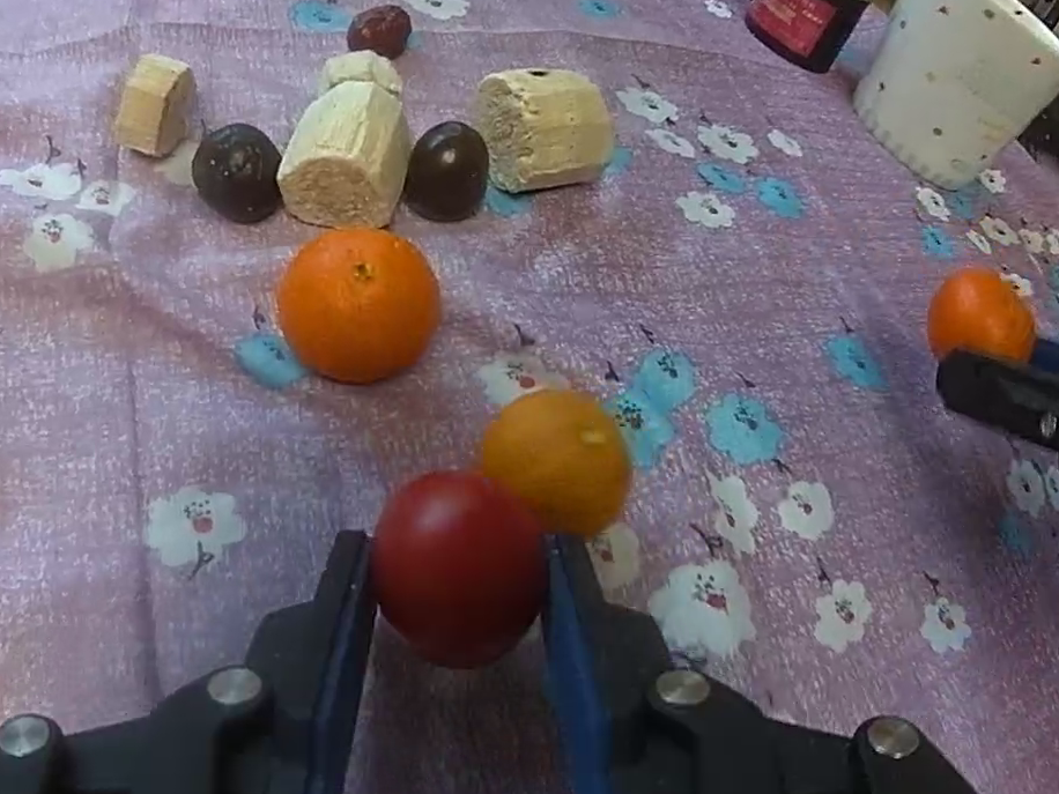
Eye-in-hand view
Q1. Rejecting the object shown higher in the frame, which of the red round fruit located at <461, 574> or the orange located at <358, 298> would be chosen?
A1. the red round fruit

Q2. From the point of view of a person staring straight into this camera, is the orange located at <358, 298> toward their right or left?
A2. right

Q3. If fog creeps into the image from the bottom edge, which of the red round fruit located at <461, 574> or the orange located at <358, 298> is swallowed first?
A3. the red round fruit

